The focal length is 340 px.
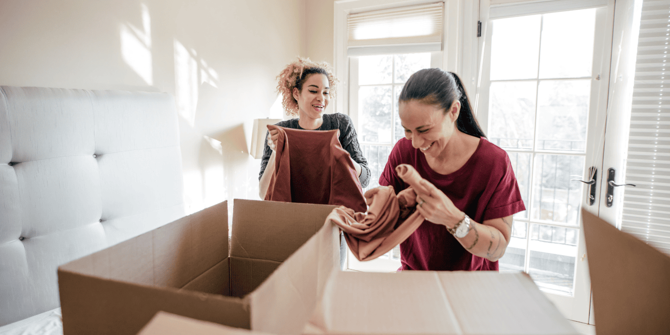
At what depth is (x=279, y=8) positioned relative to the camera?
2.67 m

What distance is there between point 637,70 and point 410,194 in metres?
1.94

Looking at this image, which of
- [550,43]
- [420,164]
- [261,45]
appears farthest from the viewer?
[261,45]

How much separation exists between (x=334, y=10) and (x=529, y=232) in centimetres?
226

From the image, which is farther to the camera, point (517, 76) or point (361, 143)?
point (361, 143)

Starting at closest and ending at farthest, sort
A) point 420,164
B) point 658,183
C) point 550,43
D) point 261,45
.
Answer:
point 420,164 < point 658,183 < point 550,43 < point 261,45

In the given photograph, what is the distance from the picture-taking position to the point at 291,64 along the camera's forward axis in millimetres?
1792

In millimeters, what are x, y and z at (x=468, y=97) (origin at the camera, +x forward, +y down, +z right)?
(991, -204, 391)

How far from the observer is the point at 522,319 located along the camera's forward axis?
307 millimetres

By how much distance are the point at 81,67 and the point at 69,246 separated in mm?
705

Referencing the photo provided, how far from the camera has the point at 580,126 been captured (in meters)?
2.12

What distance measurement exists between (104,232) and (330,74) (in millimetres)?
1276

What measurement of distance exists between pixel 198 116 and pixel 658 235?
264 centimetres

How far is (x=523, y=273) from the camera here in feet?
1.27

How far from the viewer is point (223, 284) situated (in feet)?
2.18

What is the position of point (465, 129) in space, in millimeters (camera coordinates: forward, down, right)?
(1018, -114, 394)

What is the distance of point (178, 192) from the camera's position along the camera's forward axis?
1644 millimetres

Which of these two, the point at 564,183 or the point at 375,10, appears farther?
the point at 375,10

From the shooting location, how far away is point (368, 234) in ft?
2.02

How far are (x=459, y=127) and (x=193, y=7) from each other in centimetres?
168

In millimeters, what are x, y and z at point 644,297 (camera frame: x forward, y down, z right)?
(333, 128, 306)

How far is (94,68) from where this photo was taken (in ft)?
4.57
